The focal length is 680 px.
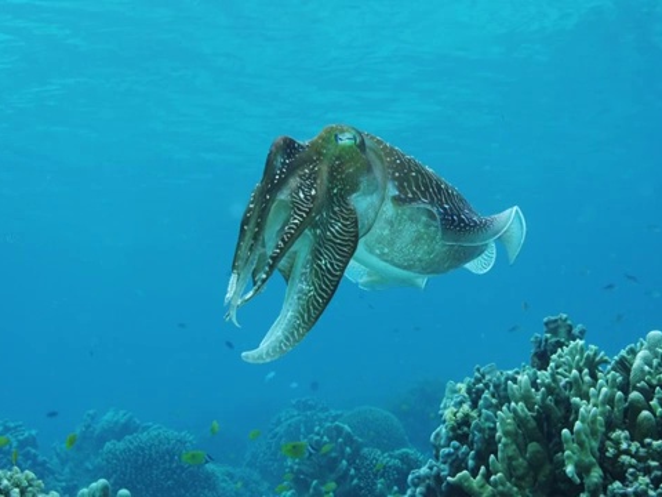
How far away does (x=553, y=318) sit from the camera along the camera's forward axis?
6.79 meters

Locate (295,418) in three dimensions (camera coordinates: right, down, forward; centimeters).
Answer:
(-92, 449, 1797)

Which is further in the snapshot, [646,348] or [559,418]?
[646,348]

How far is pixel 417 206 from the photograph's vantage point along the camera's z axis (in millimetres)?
3973

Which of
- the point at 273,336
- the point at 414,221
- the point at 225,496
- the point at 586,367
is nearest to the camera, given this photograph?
the point at 273,336

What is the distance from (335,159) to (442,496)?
2582mm

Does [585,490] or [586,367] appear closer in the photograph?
[585,490]

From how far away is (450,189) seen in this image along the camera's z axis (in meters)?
4.48

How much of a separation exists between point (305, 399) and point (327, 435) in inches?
477

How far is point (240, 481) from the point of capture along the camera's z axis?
51.3 ft

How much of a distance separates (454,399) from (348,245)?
9.53ft

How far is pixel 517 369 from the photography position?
592 centimetres

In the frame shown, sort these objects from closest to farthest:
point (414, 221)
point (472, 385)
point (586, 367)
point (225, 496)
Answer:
1. point (414, 221)
2. point (586, 367)
3. point (472, 385)
4. point (225, 496)

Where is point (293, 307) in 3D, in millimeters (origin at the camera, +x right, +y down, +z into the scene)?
(-182, 283, 3288)

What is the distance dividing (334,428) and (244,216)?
29.9ft

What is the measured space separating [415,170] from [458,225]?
0.45 metres

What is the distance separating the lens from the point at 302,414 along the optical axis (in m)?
18.9

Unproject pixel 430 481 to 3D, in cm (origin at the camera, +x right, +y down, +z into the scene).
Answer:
(72, 166, 482)

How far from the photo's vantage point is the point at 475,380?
19.4 ft

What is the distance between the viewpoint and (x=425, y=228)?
407 cm

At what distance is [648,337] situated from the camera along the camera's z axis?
4.92m

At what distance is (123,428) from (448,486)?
58.2 ft

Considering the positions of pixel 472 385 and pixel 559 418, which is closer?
pixel 559 418
